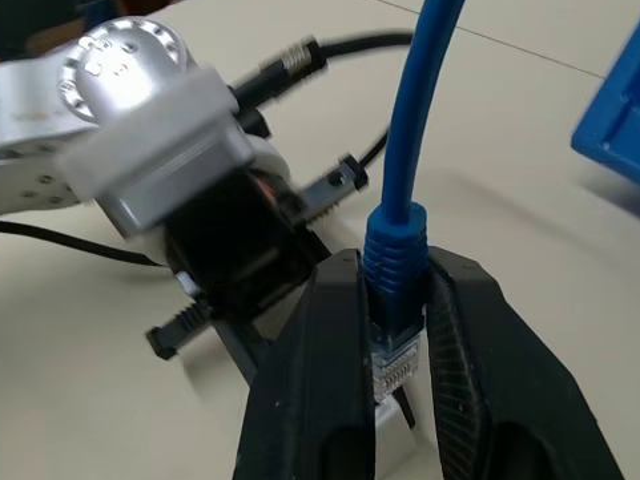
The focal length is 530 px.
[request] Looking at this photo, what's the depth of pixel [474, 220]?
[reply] 25.1 centimetres
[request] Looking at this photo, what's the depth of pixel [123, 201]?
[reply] 13.9 centimetres
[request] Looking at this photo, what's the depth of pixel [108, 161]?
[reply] 13.5 centimetres
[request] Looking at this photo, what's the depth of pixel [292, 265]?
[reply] 19.2 centimetres
